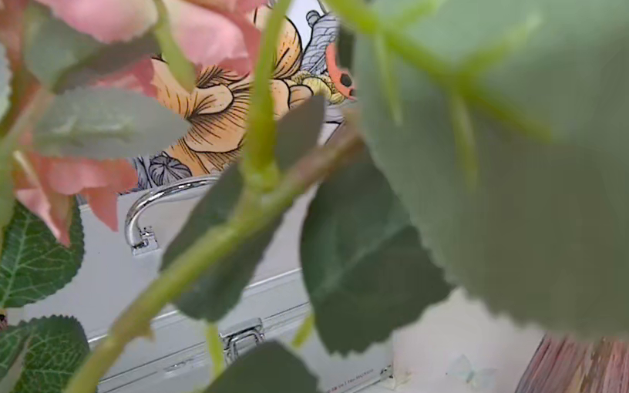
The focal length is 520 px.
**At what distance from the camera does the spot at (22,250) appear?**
around 16.6 cm

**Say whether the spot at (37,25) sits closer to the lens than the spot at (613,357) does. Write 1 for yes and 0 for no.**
1

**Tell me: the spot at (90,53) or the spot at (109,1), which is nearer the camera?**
the spot at (109,1)

